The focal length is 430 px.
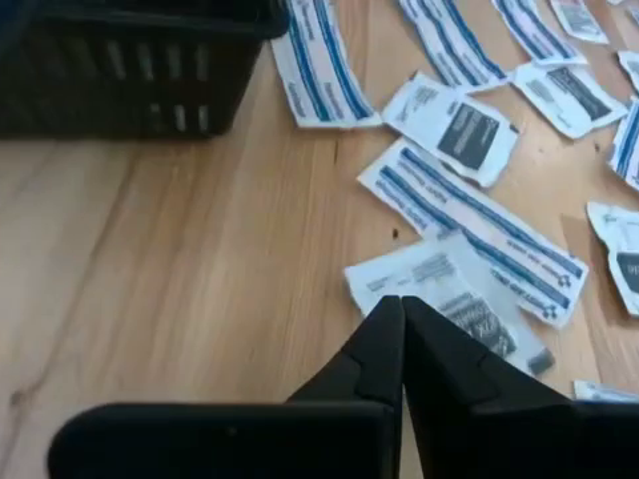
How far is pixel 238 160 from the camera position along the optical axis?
15.5 centimetres

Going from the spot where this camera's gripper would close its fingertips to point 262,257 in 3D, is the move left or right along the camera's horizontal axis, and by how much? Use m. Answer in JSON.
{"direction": "left", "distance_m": 0.039}

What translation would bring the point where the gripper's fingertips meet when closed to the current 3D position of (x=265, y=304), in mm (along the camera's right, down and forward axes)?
(-37, -1, 21)

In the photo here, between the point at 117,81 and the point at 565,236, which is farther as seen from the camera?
the point at 565,236

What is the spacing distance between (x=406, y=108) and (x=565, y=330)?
0.360 ft

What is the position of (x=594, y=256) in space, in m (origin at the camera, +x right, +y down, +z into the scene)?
(0.112, 0.007, 0.164)

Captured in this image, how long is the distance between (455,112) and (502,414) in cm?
16.8

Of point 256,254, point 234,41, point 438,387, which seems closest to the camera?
point 438,387

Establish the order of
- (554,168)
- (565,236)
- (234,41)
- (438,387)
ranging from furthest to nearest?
(554,168) → (565,236) → (234,41) → (438,387)

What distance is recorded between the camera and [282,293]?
13.1 cm

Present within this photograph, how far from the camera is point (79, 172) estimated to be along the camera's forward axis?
0.461ft

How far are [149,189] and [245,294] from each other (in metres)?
0.047

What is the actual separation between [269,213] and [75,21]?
0.070 metres

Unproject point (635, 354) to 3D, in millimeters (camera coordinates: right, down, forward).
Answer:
(114, 41, 143)

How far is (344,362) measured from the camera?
6.9cm

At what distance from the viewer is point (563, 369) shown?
13.5 centimetres

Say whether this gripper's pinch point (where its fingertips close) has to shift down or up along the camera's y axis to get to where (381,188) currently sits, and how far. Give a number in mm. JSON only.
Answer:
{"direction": "up", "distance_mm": 39}

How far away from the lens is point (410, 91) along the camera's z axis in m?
0.192

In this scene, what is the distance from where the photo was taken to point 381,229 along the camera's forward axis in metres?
0.150

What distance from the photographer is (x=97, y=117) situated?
13.6cm

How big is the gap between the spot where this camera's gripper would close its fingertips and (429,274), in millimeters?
40

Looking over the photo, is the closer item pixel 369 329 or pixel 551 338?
pixel 369 329

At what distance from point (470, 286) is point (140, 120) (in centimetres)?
12.0

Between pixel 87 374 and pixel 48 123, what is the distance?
0.076m

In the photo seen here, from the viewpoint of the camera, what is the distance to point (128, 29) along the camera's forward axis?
107mm

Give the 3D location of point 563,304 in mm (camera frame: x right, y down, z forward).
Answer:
(89, 24, 148)

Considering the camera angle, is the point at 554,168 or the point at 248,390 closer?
the point at 248,390
